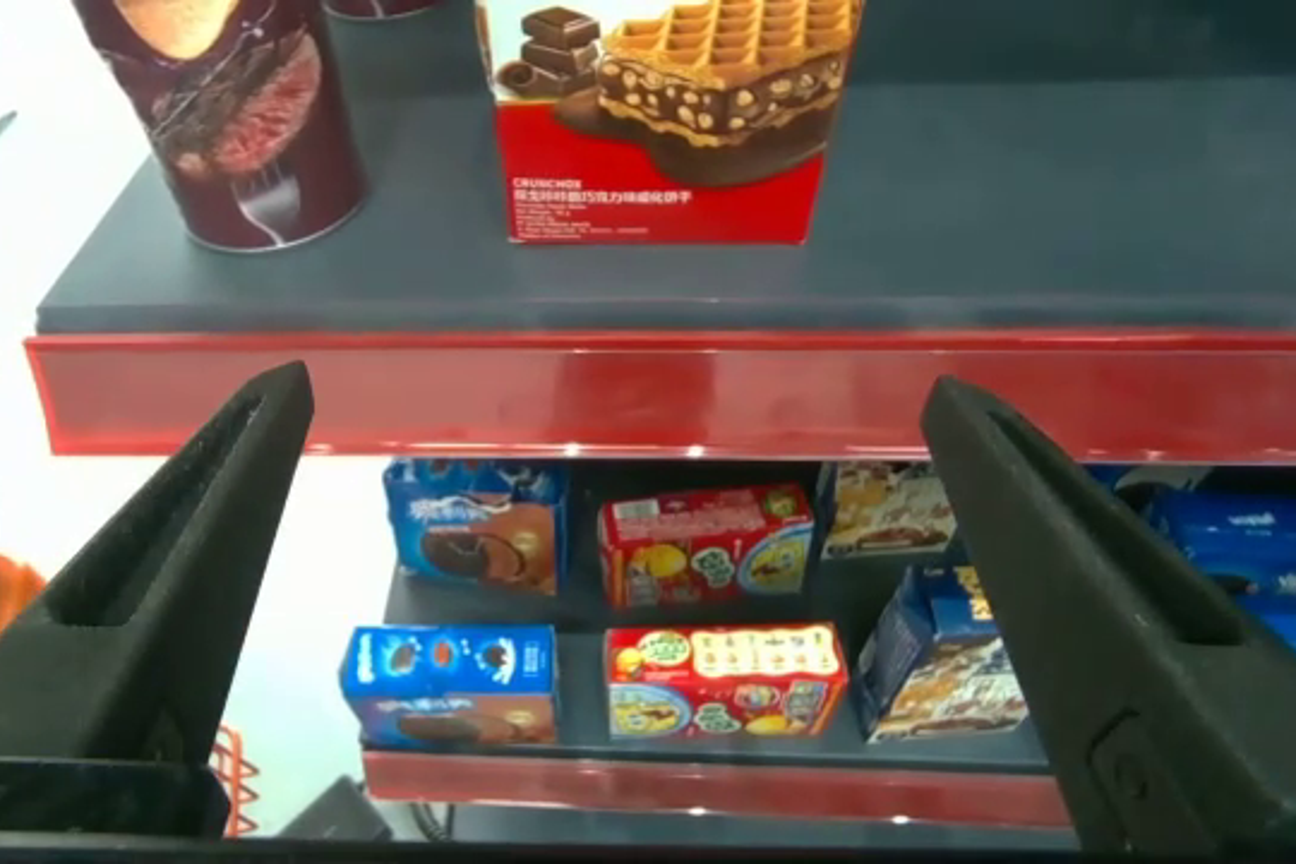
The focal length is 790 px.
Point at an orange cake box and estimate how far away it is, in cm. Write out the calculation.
Pixel: (702, 680)
Opposite edges: (608, 683), (846, 677)
Apparent size = √((846 − 608)² + (683 − 677)²) = 238 px
True size ≈ 14.9 cm
Distance from the camera = focal length × true size ÷ apparent size = 790 × 14.9 ÷ 238 = 49.5 cm
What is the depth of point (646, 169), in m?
0.234
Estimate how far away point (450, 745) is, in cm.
54.5
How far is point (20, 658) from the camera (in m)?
0.072
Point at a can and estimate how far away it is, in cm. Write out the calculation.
Pixel: (222, 63)
Opposite edges: (146, 131), (338, 86)
Apparent size = √((338 − 146)² + (131 − 86)²) = 197 px
True size ≈ 5.8 cm
Distance from the camera = focal length × true size ÷ apparent size = 790 × 5.8 ÷ 197 = 23.3 cm
